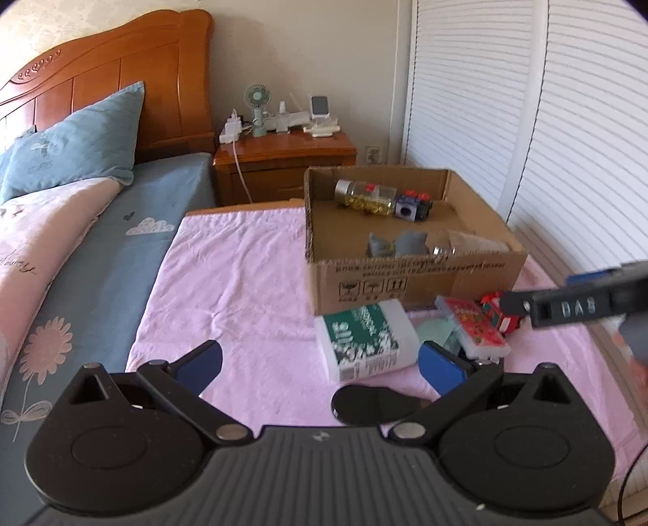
range to the surface at [276, 146]	37 in.
camera-to-surface at [525, 205] distance	23 in.
the surface at [175, 198] depth from viewpoint	29 in.
the surface at [141, 94] camera distance	32 in.
